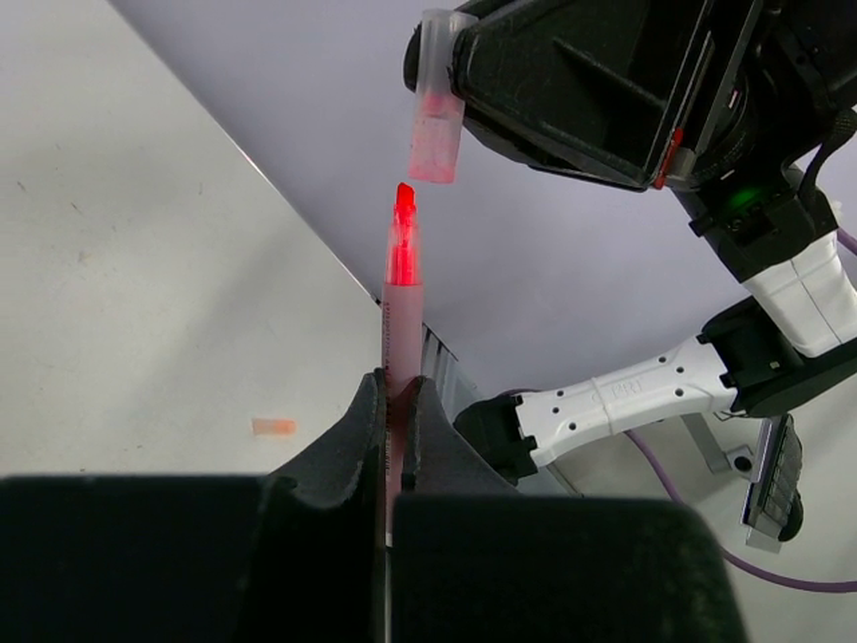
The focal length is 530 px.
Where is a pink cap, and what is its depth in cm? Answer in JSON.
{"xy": [435, 113], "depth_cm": 12.7}
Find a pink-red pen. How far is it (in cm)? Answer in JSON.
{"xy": [399, 287], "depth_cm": 13.5}
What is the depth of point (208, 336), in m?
0.454
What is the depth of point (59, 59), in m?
0.468
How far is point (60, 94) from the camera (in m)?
0.449
